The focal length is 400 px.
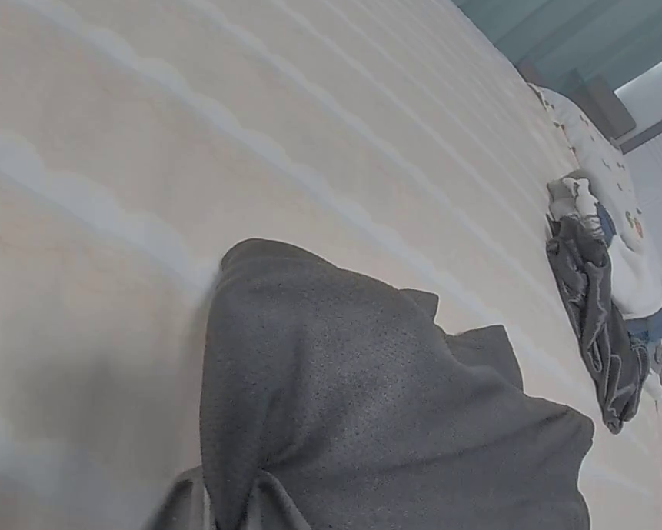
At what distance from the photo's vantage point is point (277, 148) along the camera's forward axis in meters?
0.19

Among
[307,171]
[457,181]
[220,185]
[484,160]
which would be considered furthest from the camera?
[484,160]

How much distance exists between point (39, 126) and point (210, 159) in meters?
0.07

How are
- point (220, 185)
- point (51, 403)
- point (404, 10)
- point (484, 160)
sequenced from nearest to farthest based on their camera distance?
point (51, 403) < point (220, 185) < point (484, 160) < point (404, 10)

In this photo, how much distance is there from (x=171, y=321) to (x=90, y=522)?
0.06 metres

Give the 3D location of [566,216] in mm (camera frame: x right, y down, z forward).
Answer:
(312, -62, 508)

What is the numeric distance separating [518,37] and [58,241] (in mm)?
1789

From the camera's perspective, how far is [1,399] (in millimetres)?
73

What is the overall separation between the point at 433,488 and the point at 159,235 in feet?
0.53

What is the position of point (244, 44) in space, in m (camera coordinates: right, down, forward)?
(-0.044, -0.127, 0.208)

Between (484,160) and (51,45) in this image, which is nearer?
(51,45)

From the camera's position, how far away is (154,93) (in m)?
0.15

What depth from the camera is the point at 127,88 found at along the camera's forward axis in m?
0.14

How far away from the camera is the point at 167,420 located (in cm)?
10.3

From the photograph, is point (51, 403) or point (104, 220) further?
point (104, 220)

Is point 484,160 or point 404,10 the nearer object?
point 484,160

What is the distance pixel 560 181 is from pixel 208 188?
658mm

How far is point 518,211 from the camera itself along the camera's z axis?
0.44m

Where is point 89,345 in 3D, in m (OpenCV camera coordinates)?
(-0.066, 0.023, 0.095)

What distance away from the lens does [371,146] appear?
0.838 ft

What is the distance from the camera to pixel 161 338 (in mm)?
112

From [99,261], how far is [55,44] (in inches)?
3.86

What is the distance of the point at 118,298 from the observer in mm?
106
